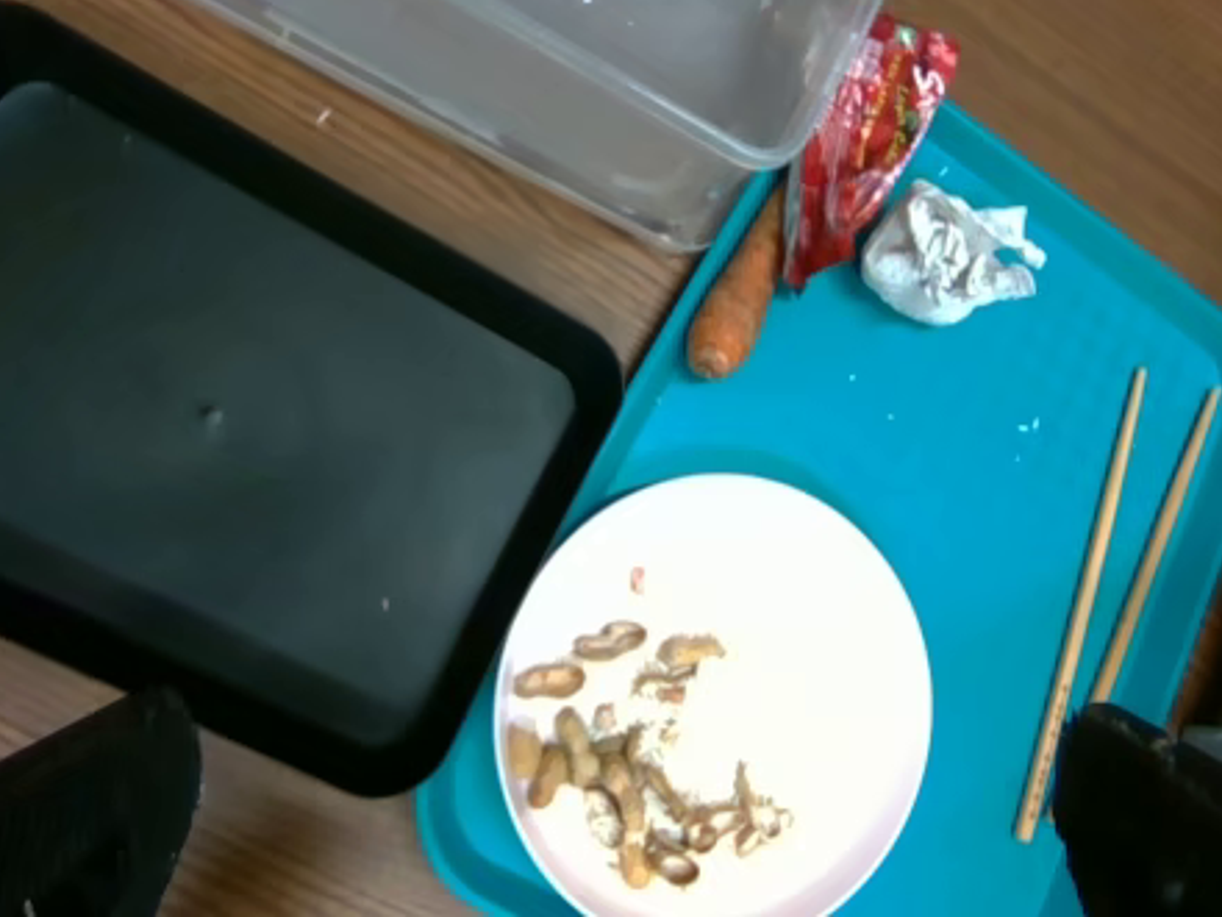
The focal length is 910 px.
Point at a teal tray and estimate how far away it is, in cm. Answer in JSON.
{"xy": [940, 429], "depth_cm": 42.7}
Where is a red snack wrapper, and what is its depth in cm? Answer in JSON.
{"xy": [845, 170], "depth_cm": 40.3}
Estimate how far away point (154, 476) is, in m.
0.33
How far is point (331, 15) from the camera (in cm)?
36.1
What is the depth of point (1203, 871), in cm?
7.3
